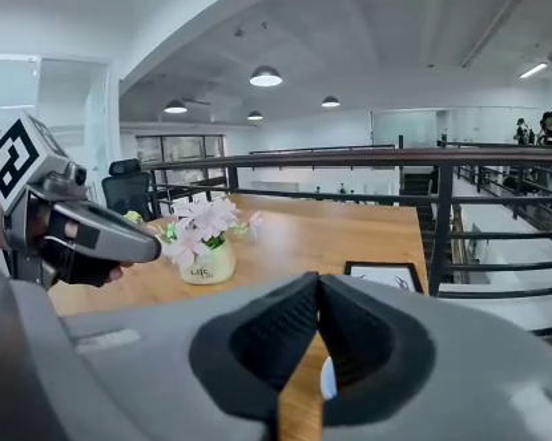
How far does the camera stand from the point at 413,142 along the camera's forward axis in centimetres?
457.1

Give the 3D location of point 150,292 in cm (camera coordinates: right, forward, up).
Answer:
(-27.4, 42.8, -16.5)

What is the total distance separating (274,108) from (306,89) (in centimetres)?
118.7

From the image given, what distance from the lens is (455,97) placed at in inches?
129.65

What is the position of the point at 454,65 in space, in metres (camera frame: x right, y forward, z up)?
(4.567, 2.938, 3.877)

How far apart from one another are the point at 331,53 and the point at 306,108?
1927mm

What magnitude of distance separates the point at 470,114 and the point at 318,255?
6.421m

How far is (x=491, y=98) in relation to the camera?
8.856ft

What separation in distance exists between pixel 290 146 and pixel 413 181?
381.2 cm

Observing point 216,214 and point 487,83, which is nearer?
point 216,214

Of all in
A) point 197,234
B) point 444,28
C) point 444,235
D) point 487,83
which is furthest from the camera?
point 487,83

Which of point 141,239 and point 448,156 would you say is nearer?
point 141,239

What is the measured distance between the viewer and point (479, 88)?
9.162ft

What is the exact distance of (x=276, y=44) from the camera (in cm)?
304.8

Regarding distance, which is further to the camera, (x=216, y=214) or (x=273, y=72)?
(x=273, y=72)

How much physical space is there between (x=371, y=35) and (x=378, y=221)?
440.3cm

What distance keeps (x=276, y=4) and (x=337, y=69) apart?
2789 mm

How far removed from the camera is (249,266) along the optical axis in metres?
0.505

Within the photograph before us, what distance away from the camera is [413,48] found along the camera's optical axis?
2779 mm

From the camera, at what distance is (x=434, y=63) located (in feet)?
10.302

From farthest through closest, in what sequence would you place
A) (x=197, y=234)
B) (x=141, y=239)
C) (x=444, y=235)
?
(x=444, y=235) → (x=197, y=234) → (x=141, y=239)

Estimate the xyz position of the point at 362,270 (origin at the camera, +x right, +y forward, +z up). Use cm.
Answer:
(18.0, 41.1, -11.3)

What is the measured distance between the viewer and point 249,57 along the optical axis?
349.2 centimetres
